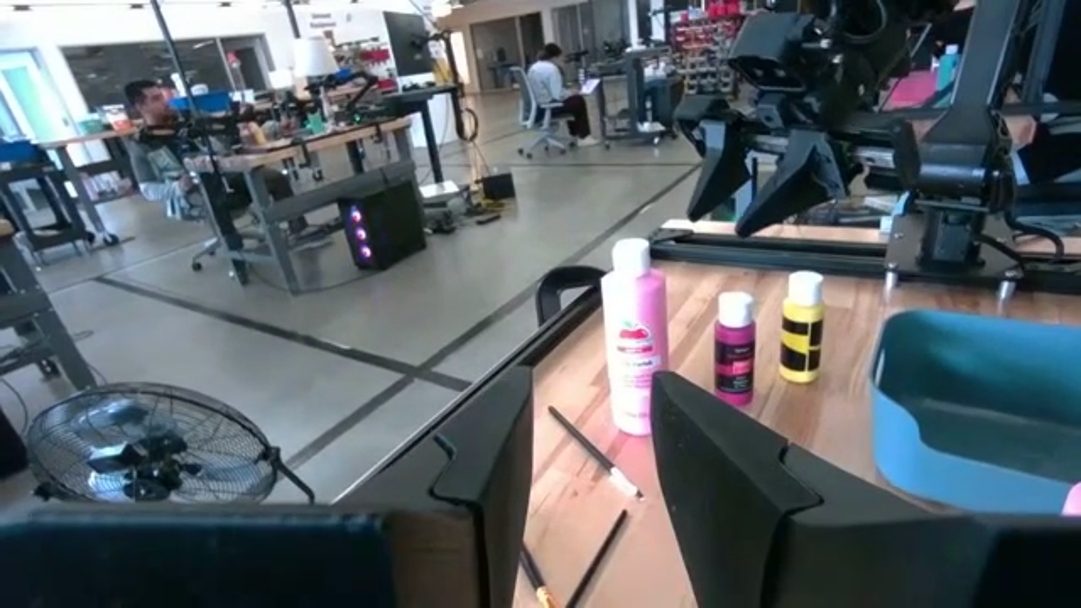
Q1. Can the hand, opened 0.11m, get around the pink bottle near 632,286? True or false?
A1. true

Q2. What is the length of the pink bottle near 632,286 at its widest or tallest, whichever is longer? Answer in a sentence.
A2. The object referred to as the pink bottle near 632,286 is roughly 0.164m long.

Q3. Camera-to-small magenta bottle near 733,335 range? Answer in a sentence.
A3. The small magenta bottle near 733,335 lies at roughly 0.452m from the camera.

